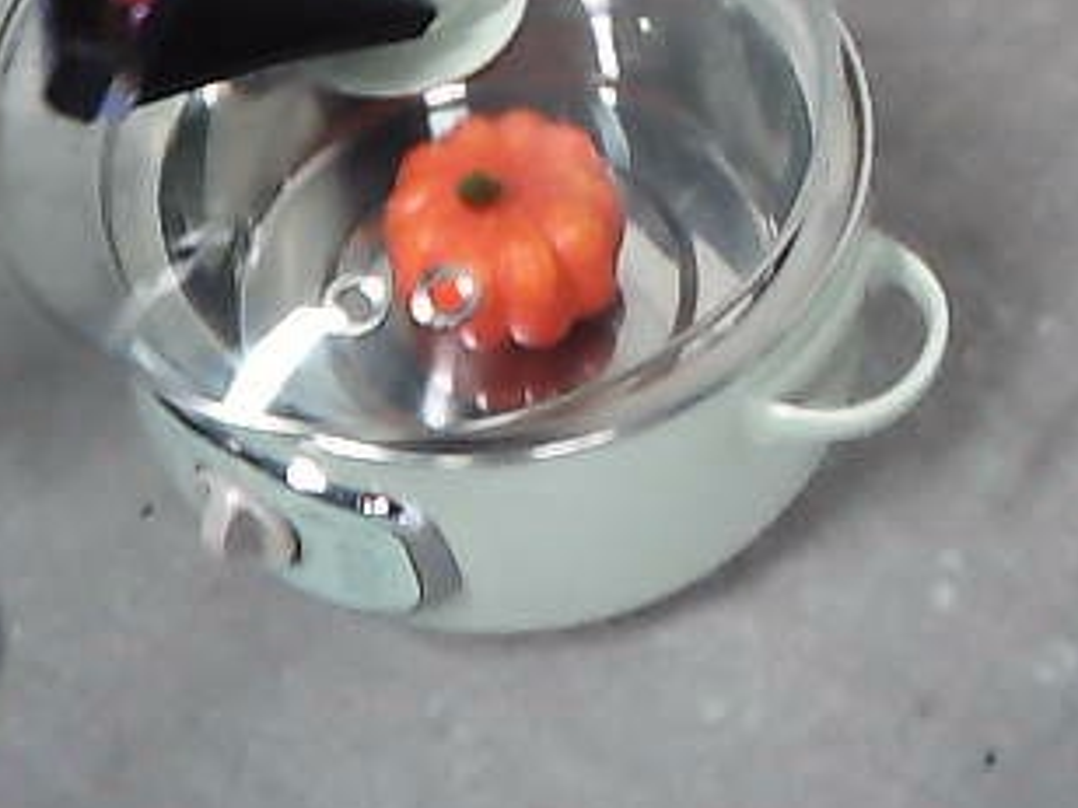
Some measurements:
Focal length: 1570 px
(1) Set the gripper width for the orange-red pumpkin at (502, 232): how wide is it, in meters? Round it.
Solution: Best guess: 0.08 meters.
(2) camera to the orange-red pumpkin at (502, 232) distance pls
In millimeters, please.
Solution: Looks like 494 millimeters.
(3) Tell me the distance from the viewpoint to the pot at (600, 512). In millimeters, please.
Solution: The depth is 447 millimeters.
